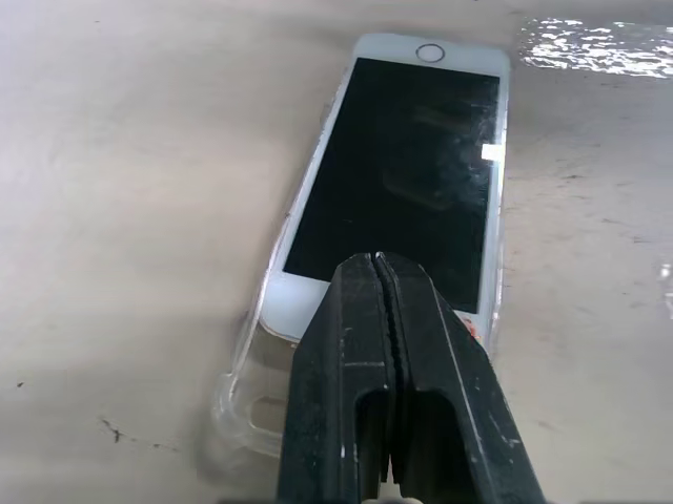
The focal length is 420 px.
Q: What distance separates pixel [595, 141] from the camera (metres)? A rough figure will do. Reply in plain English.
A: From the viewpoint of this photo, pixel [595, 141] is 0.14 m away.
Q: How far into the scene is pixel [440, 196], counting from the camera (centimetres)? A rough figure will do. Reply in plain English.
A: The distance from the camera to pixel [440, 196] is 11 cm.
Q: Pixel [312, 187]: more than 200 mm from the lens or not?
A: no
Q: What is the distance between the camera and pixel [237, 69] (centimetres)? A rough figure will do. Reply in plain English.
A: In this image, the depth of pixel [237, 69] is roughly 16 cm.
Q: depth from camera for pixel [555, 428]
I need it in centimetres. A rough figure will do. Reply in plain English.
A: From where the picture was taken, pixel [555, 428] is about 9 cm away.
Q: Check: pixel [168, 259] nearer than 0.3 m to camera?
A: yes
